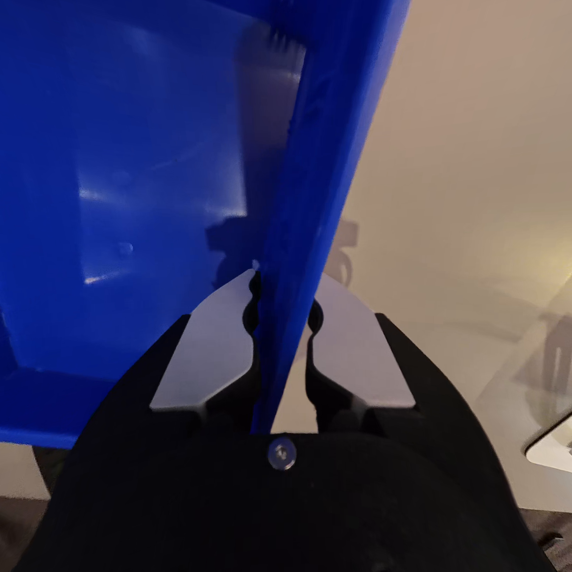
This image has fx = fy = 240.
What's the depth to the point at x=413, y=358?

The z-distance from the camera to the point at x=413, y=358 is 76 millimetres.

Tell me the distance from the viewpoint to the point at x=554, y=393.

Along the camera's viewing axis, the point at x=554, y=393 is 280 millimetres out.

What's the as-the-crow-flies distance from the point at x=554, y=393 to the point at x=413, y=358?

The distance of the point at x=554, y=393 from the point at x=413, y=358 is about 357 millimetres.

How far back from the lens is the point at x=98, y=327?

From the lens, the point at x=98, y=327 is about 190 millimetres away.

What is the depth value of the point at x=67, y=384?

Measured from the camera, the point at x=67, y=384 is 204 millimetres away.

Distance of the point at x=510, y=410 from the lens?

The distance between the lens and the point at x=510, y=410 is 292 millimetres.

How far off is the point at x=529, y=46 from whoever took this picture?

The camera sees the point at x=529, y=46 at a depth of 124 millimetres.

